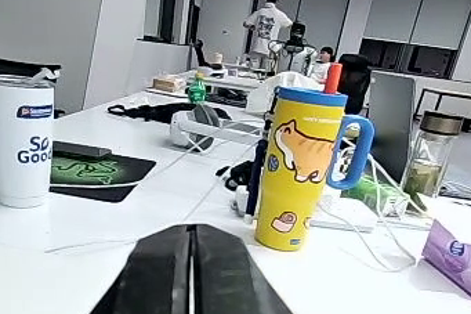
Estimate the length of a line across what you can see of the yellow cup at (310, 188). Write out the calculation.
True size ≈ 19.9 cm
Opposite edges: (299, 248), (329, 95)
Size in pixels = √((329 − 299)² + (248 − 95)²) = 156 px
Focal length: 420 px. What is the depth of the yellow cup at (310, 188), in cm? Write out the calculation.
Depth = focal length × true size / size in pixels = 420 × 19.9 / 156 = 53.6 cm
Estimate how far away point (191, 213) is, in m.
0.63
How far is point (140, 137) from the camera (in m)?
1.07
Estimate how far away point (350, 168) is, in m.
0.56
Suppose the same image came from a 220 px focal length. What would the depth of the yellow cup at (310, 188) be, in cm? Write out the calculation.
Depth = focal length × true size / size in pixels = 220 × 19.9 / 156 = 28.1 cm
